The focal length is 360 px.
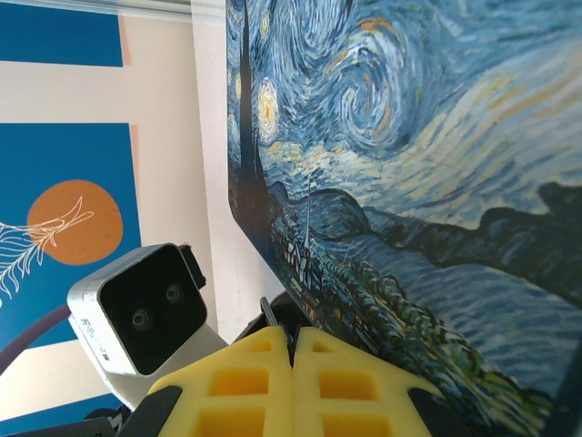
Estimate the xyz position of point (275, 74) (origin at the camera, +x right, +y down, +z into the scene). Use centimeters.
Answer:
(-0.5, -5.0, 12.4)

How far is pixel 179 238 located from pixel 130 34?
0.419 m

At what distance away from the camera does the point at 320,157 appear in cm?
10.1

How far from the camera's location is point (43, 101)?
647 mm

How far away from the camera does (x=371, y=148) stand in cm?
7.9

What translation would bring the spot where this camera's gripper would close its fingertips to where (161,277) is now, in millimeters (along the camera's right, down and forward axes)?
(-55, -9, 57)

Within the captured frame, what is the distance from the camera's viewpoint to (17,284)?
0.646 metres

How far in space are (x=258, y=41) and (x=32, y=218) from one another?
27.28 inches

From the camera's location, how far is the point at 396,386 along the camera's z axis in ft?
0.208

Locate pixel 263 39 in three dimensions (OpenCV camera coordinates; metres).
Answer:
(-0.010, -0.066, 0.131)

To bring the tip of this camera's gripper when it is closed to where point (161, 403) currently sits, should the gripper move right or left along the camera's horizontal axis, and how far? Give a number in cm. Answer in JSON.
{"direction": "left", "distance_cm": 2.3}

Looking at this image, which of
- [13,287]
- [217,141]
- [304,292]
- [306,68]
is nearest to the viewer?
[306,68]

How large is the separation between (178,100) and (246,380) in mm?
756

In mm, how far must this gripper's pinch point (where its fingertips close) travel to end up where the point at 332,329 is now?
18

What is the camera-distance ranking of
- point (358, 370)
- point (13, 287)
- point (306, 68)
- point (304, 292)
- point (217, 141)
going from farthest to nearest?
point (13, 287)
point (217, 141)
point (304, 292)
point (306, 68)
point (358, 370)

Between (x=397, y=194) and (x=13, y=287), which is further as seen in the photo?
(x=13, y=287)

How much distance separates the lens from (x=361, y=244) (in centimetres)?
8.6

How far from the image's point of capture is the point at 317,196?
104mm

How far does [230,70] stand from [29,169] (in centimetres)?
64.8

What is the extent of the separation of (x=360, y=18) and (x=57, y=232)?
746 millimetres

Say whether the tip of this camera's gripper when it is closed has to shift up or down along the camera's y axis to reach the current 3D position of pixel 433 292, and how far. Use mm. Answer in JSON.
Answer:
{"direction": "up", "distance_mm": 20}

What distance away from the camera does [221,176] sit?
565 mm

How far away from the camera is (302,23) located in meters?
0.102

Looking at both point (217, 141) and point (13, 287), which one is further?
point (13, 287)

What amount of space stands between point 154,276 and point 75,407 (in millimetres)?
743

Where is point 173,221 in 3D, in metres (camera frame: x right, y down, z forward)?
(-0.242, 0.007, 0.747)

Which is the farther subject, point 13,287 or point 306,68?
point 13,287
